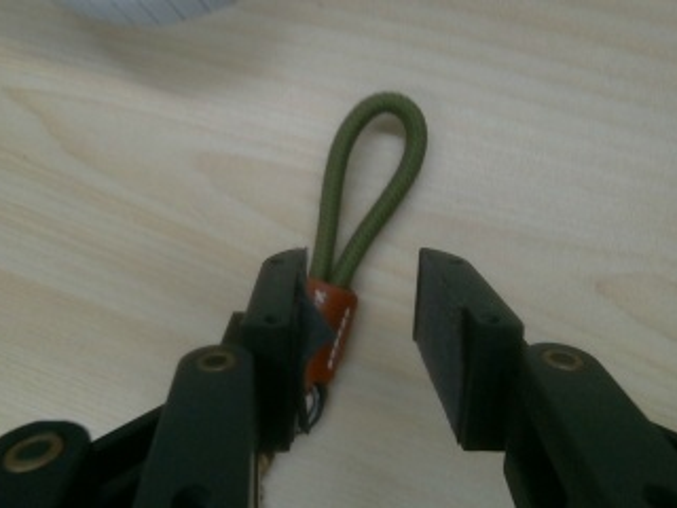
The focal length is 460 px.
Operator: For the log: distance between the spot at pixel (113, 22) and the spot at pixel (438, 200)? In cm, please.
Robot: 14.0 cm
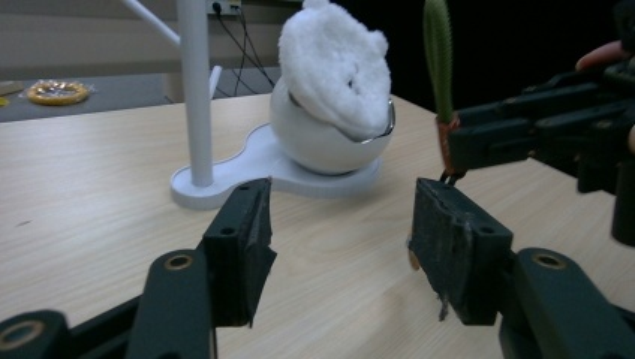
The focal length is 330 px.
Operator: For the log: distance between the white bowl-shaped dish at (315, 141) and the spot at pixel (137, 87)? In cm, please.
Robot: 228.4 cm
